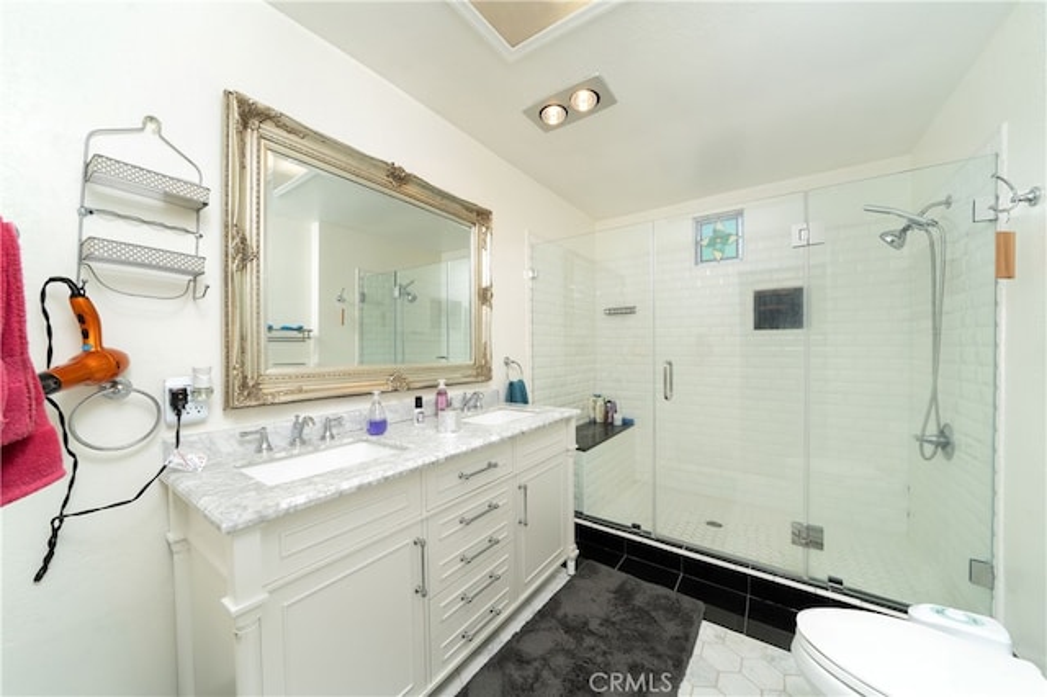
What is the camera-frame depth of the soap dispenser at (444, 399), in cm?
174.4
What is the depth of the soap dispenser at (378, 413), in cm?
148.0
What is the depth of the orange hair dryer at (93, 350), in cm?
91.8
